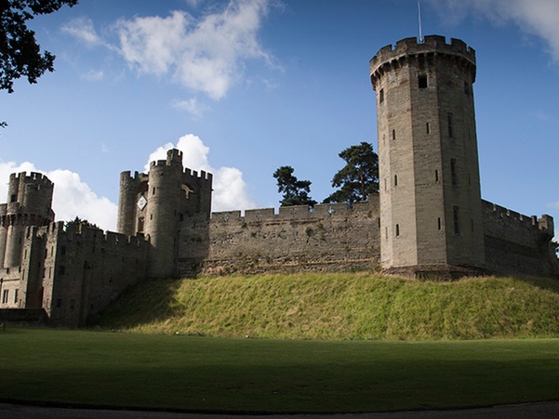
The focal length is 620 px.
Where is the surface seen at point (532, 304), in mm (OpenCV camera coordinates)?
(13840, 5188, 34045)

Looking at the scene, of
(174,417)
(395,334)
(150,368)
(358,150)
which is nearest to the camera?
(174,417)

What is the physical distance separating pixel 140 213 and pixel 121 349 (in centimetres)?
3488

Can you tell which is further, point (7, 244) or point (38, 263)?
point (7, 244)

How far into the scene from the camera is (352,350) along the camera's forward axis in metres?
21.3

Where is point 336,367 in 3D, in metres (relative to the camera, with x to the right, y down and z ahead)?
(1.46, 4.07, 16.01)

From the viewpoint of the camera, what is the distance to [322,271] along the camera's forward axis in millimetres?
44084

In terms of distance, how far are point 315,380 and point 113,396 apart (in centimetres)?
448

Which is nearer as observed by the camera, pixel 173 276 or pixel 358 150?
pixel 173 276

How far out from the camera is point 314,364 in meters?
16.6

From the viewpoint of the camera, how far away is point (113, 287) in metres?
47.3

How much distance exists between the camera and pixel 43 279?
44086 mm

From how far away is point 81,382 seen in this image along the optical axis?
13.1 meters

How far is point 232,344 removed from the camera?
2480cm

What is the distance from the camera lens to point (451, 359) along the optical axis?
17.7 metres

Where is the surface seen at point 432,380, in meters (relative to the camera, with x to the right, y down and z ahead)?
(3.39, 3.78, 13.76)

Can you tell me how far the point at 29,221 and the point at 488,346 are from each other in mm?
43492

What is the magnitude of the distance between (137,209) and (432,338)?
31896mm

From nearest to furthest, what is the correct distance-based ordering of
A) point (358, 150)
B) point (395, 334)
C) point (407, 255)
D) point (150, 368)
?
1. point (150, 368)
2. point (395, 334)
3. point (407, 255)
4. point (358, 150)

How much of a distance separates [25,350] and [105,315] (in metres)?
25.6

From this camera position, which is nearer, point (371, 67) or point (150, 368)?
point (150, 368)

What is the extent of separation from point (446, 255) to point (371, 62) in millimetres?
14839

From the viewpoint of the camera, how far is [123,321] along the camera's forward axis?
42.5 meters
